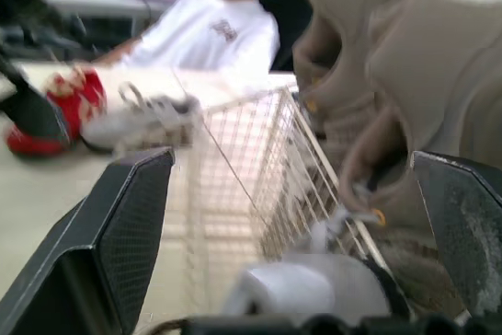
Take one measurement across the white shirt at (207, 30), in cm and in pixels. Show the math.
Physical size ≈ 33.6 cm
Edges: (153, 27), (278, 34)
Size in pixels = √((278 - 153)² + (34 - 27)²) = 125 px
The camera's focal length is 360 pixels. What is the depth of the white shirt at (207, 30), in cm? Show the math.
Distance = focal length × physical size / size in pixels = 360 × 33.6 / 125 = 96.8 cm
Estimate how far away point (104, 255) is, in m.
0.061
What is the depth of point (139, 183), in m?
0.076
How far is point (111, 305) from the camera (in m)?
0.064
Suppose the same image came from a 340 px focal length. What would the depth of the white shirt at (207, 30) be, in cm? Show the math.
Distance = focal length × physical size / size in pixels = 340 × 33.6 / 125 = 91.4 cm
